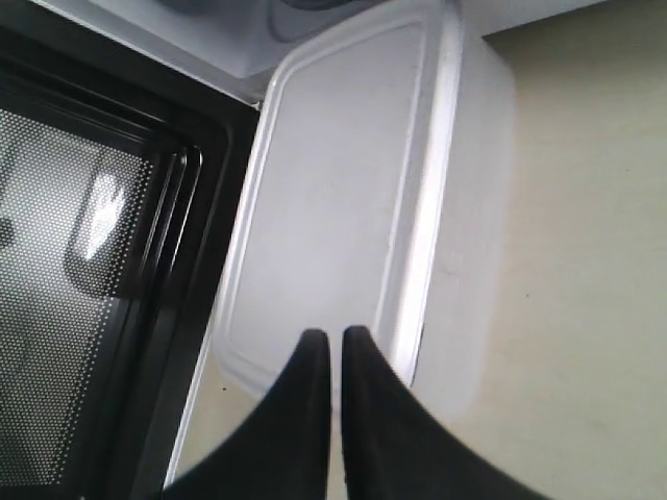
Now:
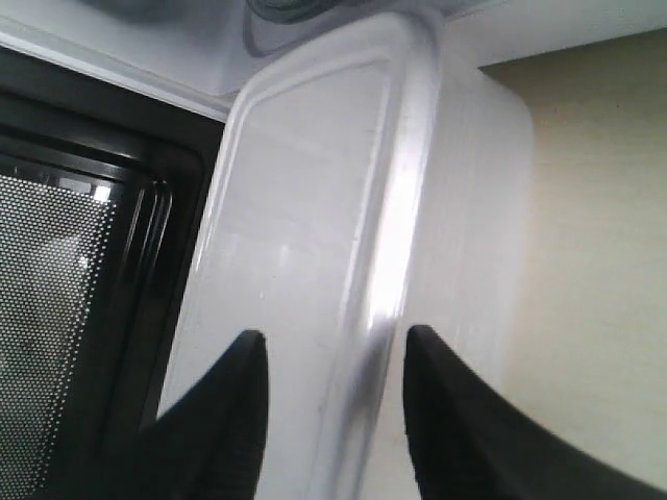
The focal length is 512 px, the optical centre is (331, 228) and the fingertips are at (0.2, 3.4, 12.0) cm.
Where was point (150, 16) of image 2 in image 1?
[197, 9]
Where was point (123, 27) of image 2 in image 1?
[177, 17]
